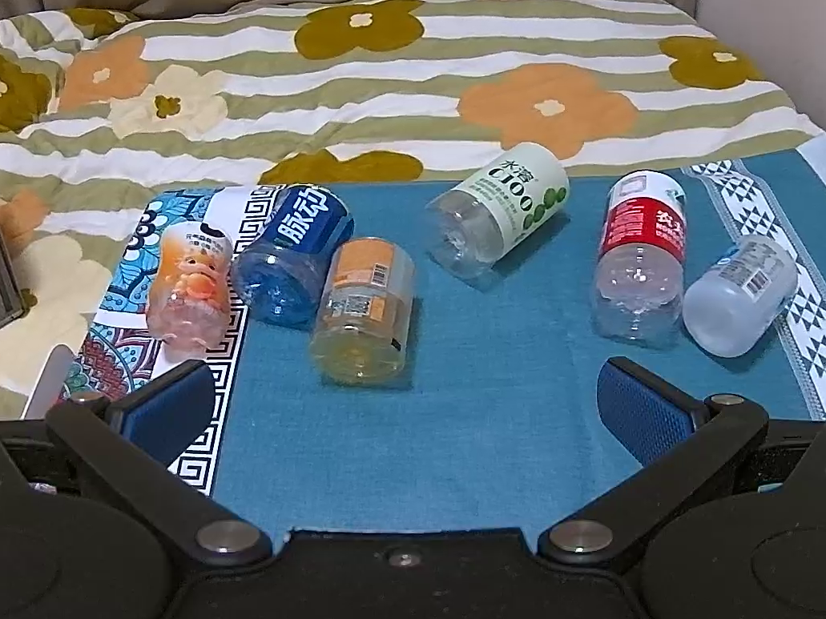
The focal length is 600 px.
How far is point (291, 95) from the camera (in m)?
1.020
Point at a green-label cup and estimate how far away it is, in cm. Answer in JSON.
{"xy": [500, 219], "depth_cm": 40.4}
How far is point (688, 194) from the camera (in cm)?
48.8
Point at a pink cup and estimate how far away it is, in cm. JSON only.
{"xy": [189, 285], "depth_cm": 37.0}
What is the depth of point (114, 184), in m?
0.868
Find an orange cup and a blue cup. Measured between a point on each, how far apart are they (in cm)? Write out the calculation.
Orange cup: at (363, 310), depth ~ 34.5 cm
Blue cup: at (292, 248), depth ~ 38.6 cm
Offset in the image plane ~ 6.0 cm
Depth offset = 38.6 - 34.5 = 4.1 cm
Total distance = sqrt(offset in the image plane**2 + depth offset**2) = sqrt(6.0**2 + 4.1**2) = 7.3 cm
